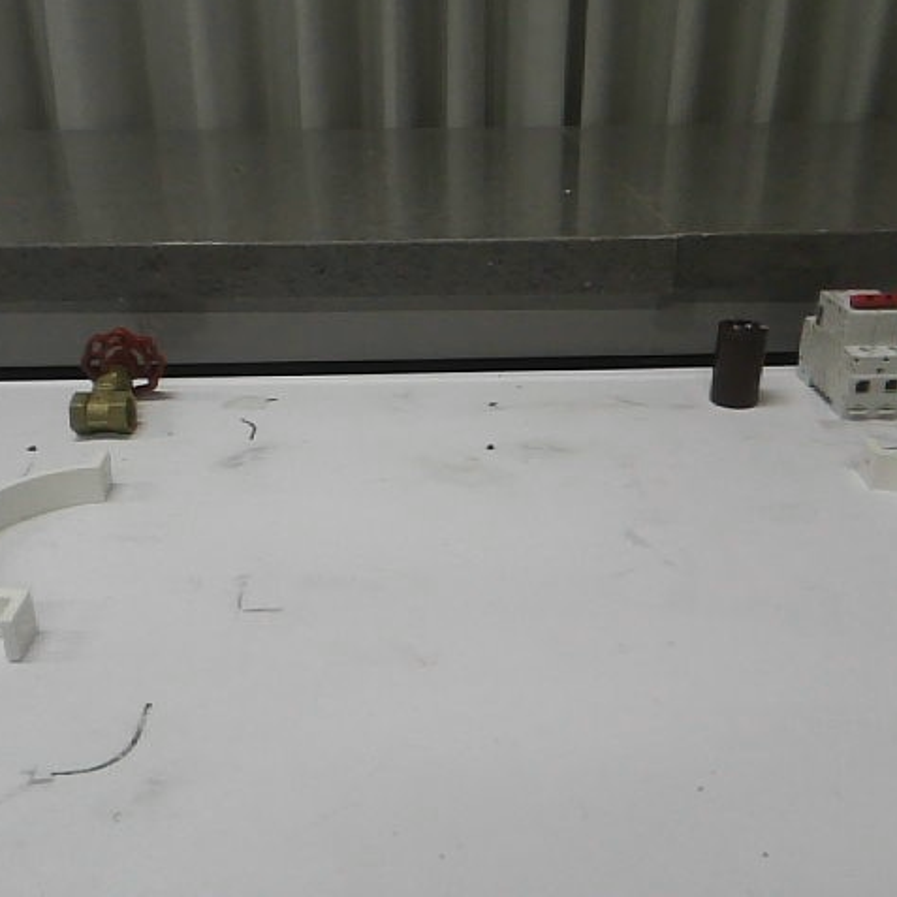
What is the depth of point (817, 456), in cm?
53.5
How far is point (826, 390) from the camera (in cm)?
59.1
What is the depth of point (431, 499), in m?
0.497
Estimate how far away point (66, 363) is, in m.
0.667
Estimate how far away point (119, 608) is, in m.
0.406
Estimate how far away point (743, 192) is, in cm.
127.6
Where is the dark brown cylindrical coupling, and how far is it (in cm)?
(738, 345), 57.6 cm
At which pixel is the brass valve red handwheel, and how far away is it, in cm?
(121, 361), 60.0 cm
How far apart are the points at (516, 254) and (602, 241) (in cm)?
5.8
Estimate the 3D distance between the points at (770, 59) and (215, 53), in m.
0.717
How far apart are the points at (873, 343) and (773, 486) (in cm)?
13.7
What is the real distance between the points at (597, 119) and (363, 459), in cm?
84.0
